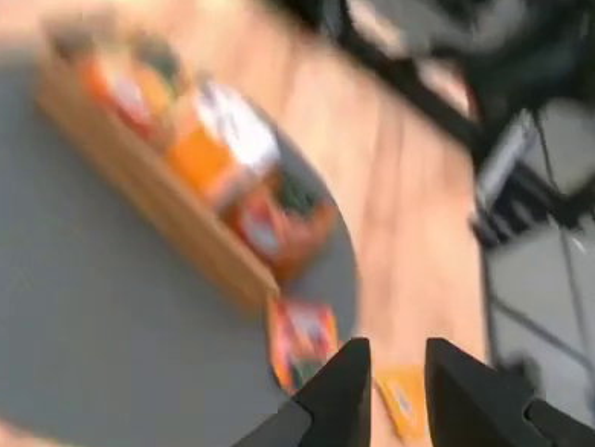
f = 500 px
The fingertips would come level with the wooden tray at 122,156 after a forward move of 27.3 cm.
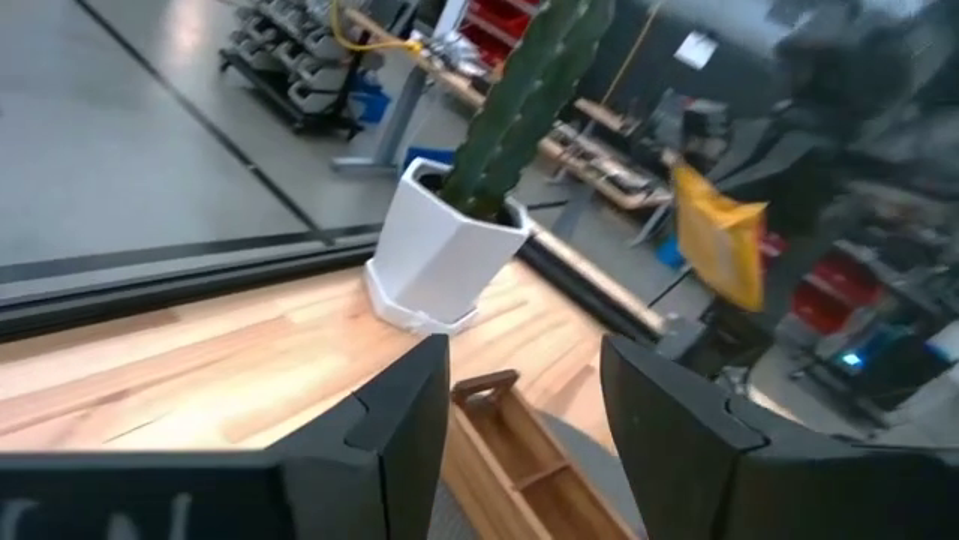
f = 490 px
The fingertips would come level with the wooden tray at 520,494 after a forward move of 17.4 cm.
